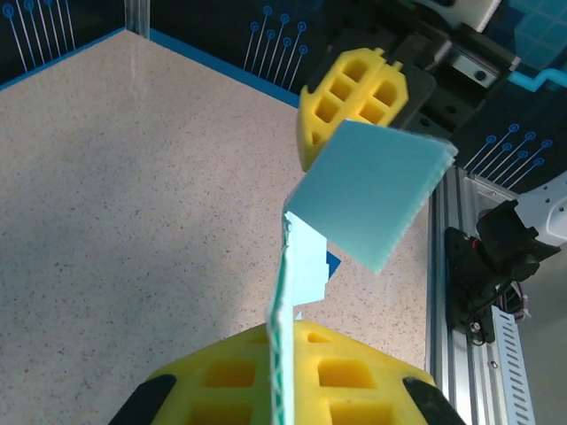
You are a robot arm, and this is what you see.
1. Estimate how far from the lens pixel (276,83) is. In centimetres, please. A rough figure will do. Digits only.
77
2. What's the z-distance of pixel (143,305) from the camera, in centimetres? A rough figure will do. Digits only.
38
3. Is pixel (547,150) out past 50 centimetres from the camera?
Yes
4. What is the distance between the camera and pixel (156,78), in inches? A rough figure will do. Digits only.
25
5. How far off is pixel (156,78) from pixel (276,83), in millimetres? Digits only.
259
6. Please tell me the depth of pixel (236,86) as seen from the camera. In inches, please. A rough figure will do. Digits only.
28
